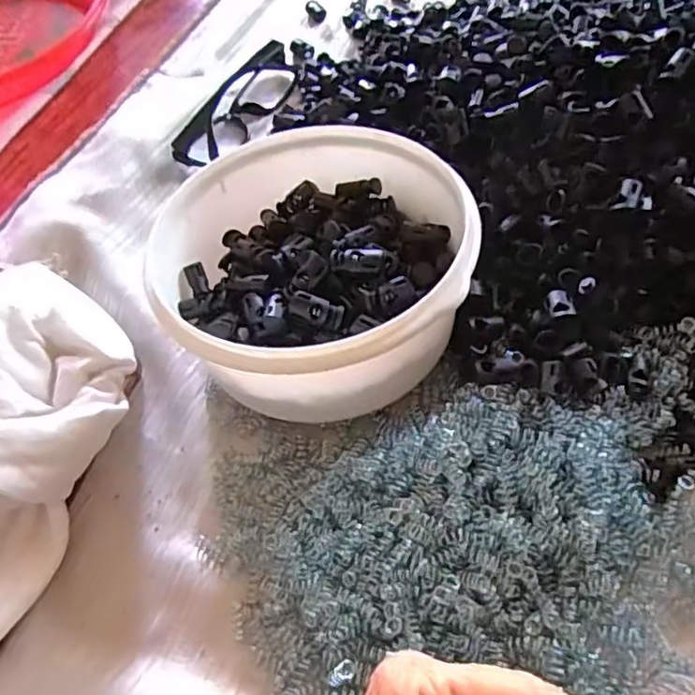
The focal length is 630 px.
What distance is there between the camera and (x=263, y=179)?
1.222 feet

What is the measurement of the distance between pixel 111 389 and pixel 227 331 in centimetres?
7.3

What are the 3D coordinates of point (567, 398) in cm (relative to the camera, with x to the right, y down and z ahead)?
(10.5, 2.4, 30.3)

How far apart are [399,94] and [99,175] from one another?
21.3cm

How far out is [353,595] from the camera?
278 millimetres

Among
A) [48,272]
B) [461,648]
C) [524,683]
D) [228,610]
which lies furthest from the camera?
[48,272]

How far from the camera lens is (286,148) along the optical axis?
363 millimetres

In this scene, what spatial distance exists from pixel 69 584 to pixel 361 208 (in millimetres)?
248

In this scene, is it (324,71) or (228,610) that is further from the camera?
(324,71)

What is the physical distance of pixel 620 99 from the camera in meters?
0.335

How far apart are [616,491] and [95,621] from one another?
9.72 inches

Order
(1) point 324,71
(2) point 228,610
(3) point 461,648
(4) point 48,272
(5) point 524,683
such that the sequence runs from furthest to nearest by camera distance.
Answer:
(1) point 324,71 > (4) point 48,272 > (2) point 228,610 > (3) point 461,648 > (5) point 524,683

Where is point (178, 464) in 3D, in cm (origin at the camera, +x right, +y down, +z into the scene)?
(-8.9, 6.2, 33.5)

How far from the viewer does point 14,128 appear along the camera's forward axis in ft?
1.631

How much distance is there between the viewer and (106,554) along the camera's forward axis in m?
0.313

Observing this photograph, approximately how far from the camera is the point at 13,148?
491 mm

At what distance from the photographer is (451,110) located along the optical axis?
374 millimetres

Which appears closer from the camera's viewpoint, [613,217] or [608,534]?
[608,534]

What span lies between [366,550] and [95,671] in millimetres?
130

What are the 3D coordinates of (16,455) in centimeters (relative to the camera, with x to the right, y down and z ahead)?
(-14.6, 4.8, 28.1)

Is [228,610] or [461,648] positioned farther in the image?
[228,610]

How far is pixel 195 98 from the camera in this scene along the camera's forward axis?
19.39 inches

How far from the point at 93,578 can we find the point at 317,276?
0.599ft
